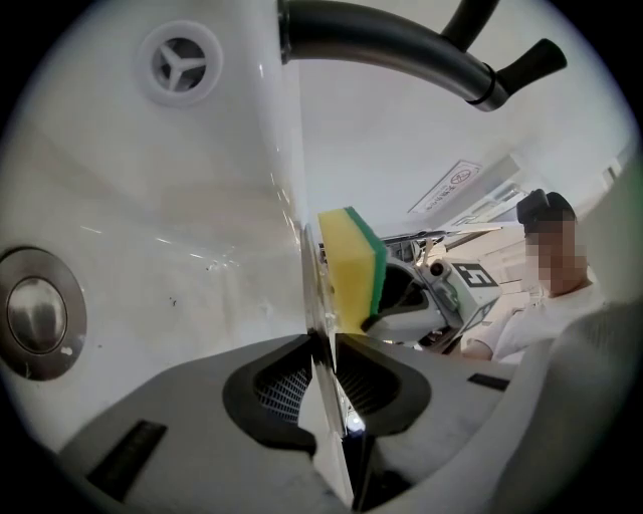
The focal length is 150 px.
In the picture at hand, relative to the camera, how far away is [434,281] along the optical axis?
162 millimetres

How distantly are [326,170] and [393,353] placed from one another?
0.884 ft

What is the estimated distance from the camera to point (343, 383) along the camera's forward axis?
0.289 ft

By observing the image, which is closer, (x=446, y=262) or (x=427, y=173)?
(x=446, y=262)

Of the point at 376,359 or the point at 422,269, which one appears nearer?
the point at 376,359

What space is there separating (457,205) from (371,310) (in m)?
0.591

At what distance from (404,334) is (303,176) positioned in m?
0.268

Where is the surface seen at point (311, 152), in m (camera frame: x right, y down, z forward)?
(-0.015, -0.158, 0.198)

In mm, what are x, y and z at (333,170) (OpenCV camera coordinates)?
(19, -155, 244)

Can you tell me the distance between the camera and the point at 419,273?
0.593 feet

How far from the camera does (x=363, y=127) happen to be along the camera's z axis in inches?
6.65

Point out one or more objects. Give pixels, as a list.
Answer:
- drain plug (35,312)

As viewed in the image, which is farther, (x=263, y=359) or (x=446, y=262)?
(x=446, y=262)

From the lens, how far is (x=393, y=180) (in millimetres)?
292

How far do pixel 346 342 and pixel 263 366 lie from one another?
0.052 metres

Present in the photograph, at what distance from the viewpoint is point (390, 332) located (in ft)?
0.397

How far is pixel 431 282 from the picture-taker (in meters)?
0.165

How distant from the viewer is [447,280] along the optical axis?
0.156 meters
